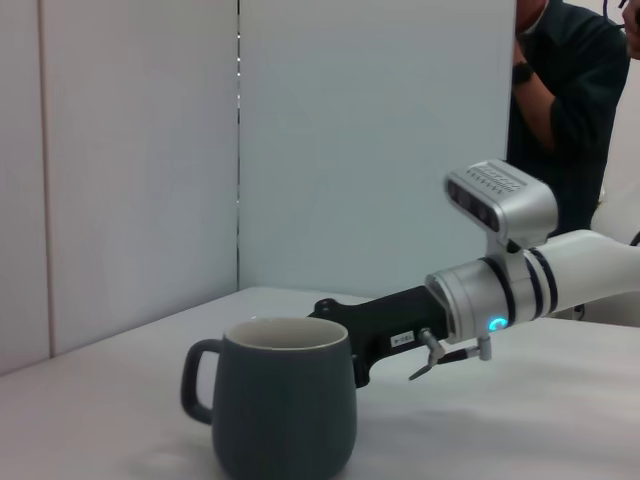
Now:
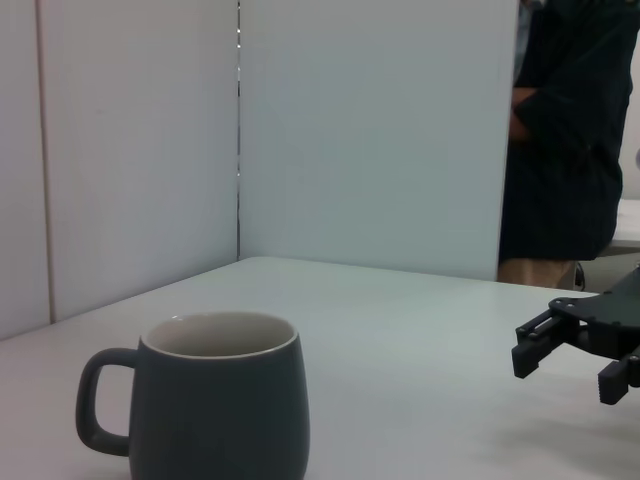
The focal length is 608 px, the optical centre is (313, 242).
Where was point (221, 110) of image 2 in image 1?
[220, 141]
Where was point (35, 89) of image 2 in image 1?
[37, 124]
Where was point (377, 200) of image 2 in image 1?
[377, 227]
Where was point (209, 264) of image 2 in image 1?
[209, 294]
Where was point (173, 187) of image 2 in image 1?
[173, 218]
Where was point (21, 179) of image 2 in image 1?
[22, 213]
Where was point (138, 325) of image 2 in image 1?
[139, 358]
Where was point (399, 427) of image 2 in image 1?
[406, 461]
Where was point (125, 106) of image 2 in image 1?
[126, 139]
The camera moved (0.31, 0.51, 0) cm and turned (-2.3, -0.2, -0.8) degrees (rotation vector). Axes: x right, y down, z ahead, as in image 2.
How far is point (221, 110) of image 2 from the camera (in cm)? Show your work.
In image 1: (220, 141)
Lens distortion: small
With the camera's turn undone = (220, 141) rotated by (2.3, 0.2, 0.8) degrees = (223, 115)
Parallax in y = 115 − 110 = 5 px, too small to triangulate
Depth by eye ≈ 82.0 cm
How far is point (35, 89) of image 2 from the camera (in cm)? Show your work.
In image 1: (37, 124)
Lens distortion: small
With the camera's turn undone = (37, 124) rotated by (2.3, 0.2, 0.8) degrees = (39, 95)
Parallax in y = 95 − 89 = 6 px, too small to triangulate
Depth by eye ≈ 54.6 cm
